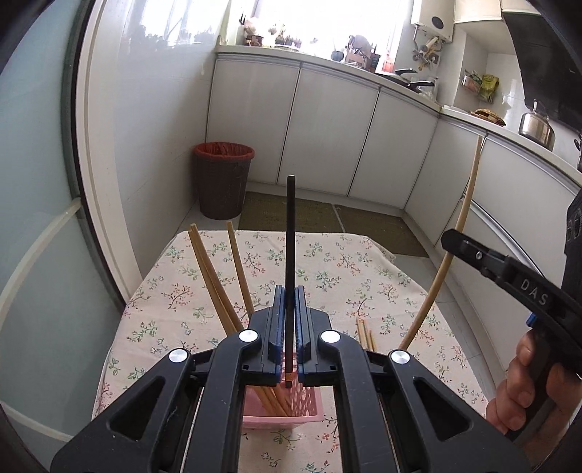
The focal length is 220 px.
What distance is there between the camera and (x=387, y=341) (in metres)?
0.328

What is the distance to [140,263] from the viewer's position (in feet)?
1.815

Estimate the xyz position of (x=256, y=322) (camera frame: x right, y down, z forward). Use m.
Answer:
(-0.015, 0.037, 0.092)

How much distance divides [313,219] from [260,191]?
0.337 m

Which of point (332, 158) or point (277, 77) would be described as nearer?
point (277, 77)

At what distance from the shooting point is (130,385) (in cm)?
18.6

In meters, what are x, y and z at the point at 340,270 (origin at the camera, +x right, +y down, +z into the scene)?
(0.101, 0.066, 0.448)

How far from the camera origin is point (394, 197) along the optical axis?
123.7 cm

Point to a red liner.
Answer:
(223,150)

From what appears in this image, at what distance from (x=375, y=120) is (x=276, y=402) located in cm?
117.4

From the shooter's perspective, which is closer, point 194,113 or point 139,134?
point 139,134

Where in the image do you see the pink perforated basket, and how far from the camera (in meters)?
(295, 409), 0.192 meters

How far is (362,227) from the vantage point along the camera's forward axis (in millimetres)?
1152

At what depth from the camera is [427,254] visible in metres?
1.069

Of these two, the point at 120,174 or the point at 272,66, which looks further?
the point at 272,66

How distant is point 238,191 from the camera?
3.035 ft

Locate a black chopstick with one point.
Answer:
[290, 240]

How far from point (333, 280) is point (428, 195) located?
97.5 centimetres

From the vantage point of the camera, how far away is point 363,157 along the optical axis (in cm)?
108.6

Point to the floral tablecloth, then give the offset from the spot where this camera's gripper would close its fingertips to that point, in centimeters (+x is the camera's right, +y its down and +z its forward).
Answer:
[338, 277], offset (9.5, 4.2, 30.4)

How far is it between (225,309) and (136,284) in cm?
30.3
